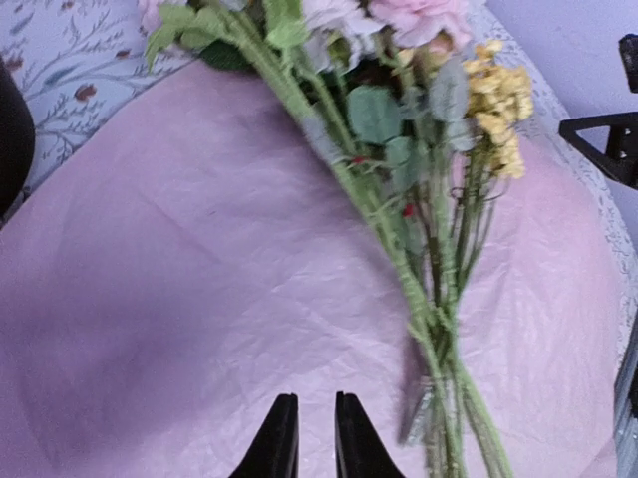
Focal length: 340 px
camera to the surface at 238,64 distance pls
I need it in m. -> 0.194
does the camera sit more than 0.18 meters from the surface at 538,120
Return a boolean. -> true
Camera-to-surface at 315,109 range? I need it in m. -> 0.189
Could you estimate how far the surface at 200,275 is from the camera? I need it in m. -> 0.162
